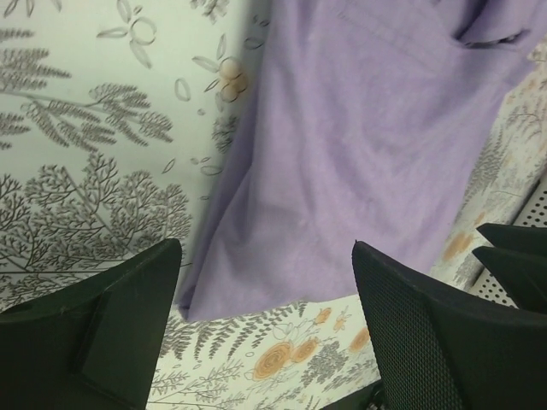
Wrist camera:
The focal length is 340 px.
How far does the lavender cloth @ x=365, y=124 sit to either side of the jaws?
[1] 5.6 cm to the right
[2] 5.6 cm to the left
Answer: [1]
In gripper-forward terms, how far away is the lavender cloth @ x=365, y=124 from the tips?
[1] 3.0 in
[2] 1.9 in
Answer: [1]
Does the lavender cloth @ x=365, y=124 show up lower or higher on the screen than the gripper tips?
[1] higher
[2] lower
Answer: [1]
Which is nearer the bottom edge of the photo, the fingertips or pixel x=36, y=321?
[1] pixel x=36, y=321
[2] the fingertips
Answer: [1]
